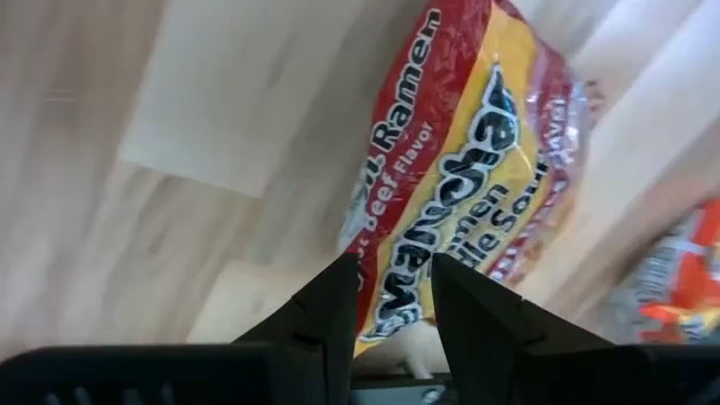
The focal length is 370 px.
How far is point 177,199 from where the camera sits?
0.396ft

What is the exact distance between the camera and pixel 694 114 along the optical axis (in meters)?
0.201

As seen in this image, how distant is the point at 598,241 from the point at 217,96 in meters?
0.272

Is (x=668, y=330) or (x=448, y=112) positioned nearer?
(x=448, y=112)

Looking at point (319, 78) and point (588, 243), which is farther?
point (588, 243)

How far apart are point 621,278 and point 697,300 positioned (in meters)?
0.051

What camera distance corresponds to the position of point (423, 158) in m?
0.100

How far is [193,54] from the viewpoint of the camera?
95mm

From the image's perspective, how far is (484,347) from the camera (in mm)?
71

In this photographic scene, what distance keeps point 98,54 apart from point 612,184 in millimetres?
250

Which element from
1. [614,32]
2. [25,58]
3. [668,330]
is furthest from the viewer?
[668,330]

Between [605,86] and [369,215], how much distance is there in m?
0.131

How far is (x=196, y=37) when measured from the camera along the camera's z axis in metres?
0.093

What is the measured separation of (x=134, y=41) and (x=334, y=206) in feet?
0.276

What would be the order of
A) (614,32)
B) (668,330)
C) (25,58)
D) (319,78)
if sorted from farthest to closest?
(668,330) > (614,32) > (319,78) > (25,58)

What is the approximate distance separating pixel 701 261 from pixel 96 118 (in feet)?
1.084

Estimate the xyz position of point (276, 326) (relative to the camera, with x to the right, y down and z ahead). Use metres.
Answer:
(-0.015, 0.022, 0.064)

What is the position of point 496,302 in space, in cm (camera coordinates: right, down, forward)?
(2.7, 2.0, 7.3)

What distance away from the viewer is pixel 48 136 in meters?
0.095

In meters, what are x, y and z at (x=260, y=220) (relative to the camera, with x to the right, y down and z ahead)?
(-0.037, 0.007, 0.139)

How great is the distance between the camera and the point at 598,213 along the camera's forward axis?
0.235 m

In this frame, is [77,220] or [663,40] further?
[663,40]

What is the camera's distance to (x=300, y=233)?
15.1cm
